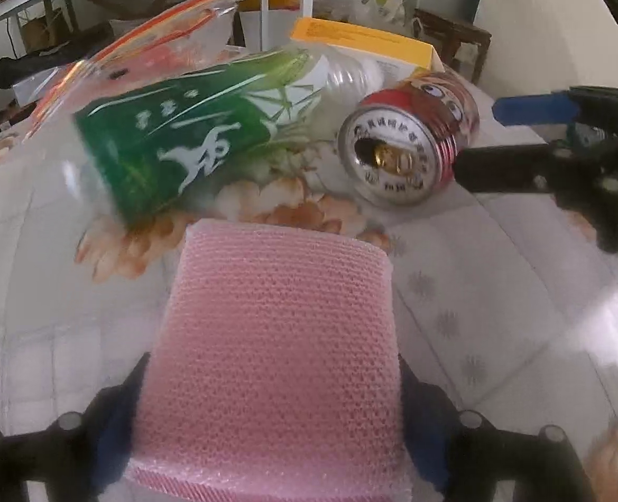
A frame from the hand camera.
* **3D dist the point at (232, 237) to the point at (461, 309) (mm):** 110
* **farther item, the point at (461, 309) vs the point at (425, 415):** point at (461, 309)
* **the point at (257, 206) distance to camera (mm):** 169
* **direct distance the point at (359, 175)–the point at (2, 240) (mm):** 233
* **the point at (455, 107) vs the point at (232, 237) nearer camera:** point at (232, 237)
